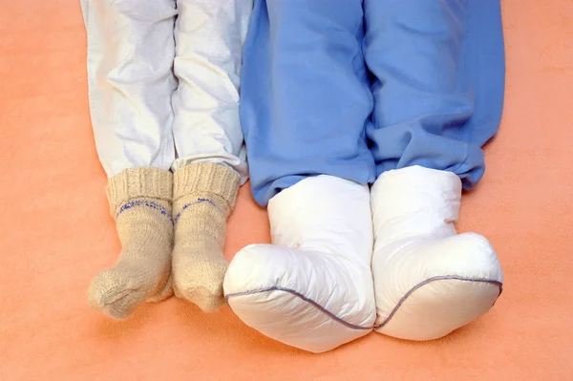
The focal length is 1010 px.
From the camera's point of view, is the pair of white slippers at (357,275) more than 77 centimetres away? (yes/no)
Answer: Yes.
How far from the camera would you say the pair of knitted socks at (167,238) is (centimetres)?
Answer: About 153.9 centimetres.
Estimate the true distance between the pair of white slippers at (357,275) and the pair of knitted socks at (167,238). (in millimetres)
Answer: About 301 millimetres.
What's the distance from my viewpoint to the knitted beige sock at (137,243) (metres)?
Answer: About 1.492 metres.
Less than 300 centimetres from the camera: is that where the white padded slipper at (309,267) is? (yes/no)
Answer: Yes.
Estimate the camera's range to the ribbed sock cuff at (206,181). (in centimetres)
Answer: About 157.7 centimetres.
